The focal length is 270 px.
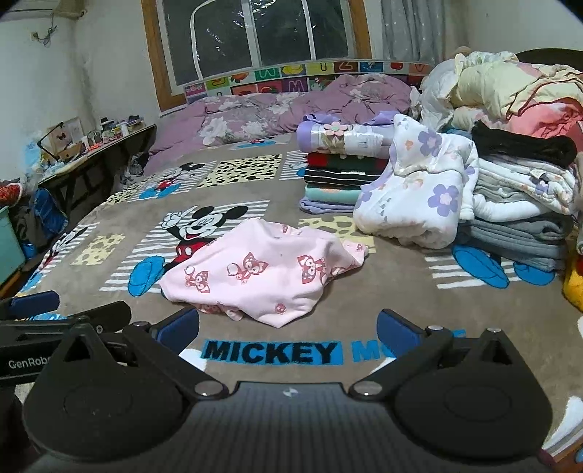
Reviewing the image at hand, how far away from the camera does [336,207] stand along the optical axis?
0.557m

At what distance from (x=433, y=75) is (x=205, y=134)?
124.9cm

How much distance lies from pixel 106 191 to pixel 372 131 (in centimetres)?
220.7

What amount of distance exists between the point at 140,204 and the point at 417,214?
0.824 meters

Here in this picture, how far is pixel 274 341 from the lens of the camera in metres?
0.316

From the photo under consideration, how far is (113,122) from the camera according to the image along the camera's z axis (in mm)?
1677

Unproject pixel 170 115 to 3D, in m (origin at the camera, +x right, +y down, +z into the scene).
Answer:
(-0.851, -0.946, 1.687)

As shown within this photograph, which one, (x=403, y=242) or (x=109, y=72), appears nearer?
(x=403, y=242)

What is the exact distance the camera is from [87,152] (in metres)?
1.379

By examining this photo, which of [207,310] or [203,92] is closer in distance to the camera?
[207,310]

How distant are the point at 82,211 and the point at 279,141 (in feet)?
5.258

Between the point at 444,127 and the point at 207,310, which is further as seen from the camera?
the point at 444,127

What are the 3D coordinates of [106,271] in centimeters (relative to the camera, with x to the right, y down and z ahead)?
(-39.1, 5.6, 49.1)

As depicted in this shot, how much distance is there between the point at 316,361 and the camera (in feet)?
0.935

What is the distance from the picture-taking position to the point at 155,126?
1.749 m

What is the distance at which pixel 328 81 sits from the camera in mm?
1493

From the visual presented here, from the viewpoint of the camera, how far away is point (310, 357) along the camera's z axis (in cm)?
29.1

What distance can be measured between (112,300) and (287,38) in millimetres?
1746

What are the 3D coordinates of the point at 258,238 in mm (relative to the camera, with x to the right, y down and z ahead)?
(-39, -8, 358)

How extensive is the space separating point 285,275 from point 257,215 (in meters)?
0.273

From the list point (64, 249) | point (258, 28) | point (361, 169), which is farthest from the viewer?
point (258, 28)

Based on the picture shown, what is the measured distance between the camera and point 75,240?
0.665 metres

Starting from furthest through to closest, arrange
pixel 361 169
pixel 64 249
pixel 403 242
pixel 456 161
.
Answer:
pixel 64 249 → pixel 361 169 → pixel 403 242 → pixel 456 161
